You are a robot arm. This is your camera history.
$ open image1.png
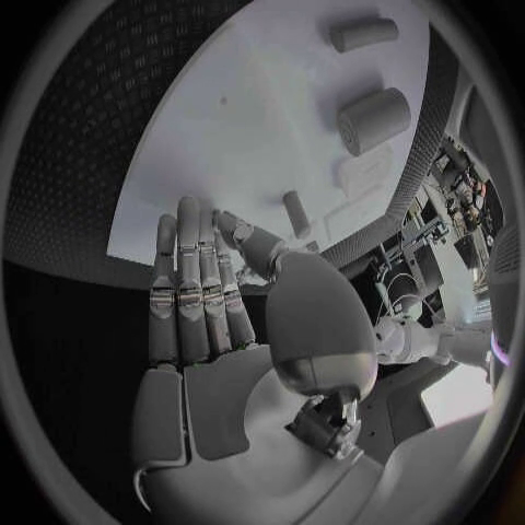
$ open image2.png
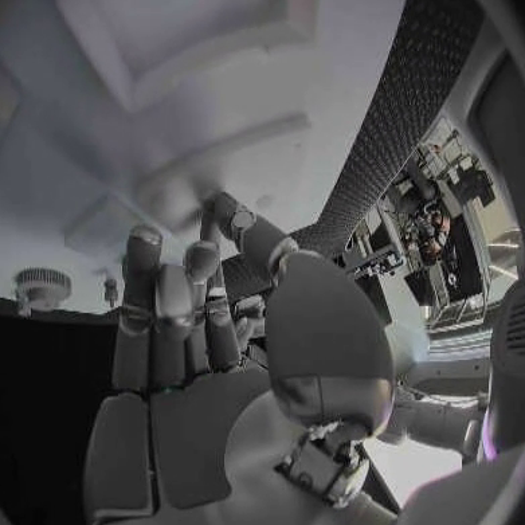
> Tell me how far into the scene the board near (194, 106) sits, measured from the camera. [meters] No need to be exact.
Around 0.07 meters.
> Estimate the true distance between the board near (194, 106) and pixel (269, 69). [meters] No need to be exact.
roughly 0.04 meters
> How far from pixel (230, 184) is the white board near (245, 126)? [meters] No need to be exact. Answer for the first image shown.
Approximately 0.04 meters.
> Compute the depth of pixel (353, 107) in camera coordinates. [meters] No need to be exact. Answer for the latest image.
Maybe 0.10 meters.
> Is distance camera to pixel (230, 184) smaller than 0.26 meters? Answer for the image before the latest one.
yep
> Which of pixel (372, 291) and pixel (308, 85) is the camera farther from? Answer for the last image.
pixel (372, 291)
